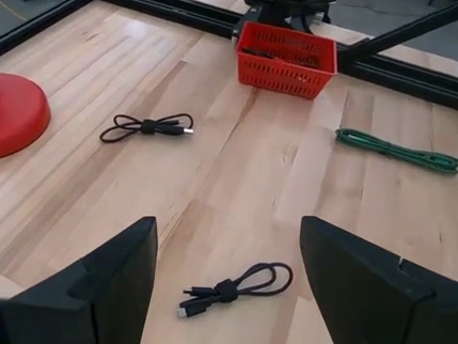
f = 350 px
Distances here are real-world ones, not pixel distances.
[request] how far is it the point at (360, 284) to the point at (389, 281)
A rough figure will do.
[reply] 1 centimeter
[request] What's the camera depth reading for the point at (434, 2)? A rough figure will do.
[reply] 338 centimeters
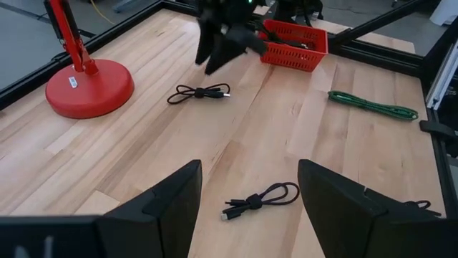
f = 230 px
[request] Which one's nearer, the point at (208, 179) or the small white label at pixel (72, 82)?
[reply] the point at (208, 179)
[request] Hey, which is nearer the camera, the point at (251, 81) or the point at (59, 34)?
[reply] the point at (59, 34)
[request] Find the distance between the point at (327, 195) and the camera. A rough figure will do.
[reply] 8 centimeters
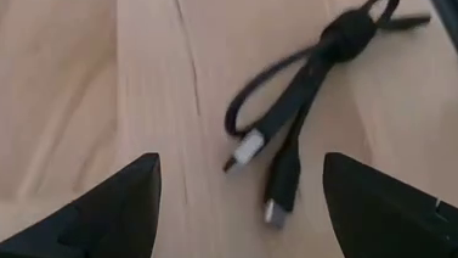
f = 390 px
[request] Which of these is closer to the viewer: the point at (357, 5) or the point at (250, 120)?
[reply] the point at (250, 120)
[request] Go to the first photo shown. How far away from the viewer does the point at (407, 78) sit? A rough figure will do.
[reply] 63 centimeters
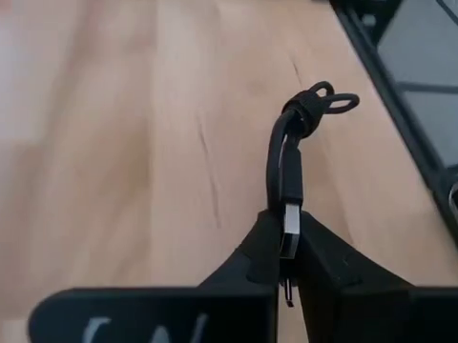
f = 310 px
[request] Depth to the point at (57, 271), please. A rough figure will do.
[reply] 12 centimeters
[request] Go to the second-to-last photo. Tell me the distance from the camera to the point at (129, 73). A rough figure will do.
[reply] 15 centimeters
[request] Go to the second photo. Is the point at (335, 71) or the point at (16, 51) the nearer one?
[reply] the point at (335, 71)
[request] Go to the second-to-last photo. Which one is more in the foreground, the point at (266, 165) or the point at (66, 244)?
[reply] the point at (66, 244)
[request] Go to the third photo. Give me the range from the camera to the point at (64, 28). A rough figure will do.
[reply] 15 centimeters
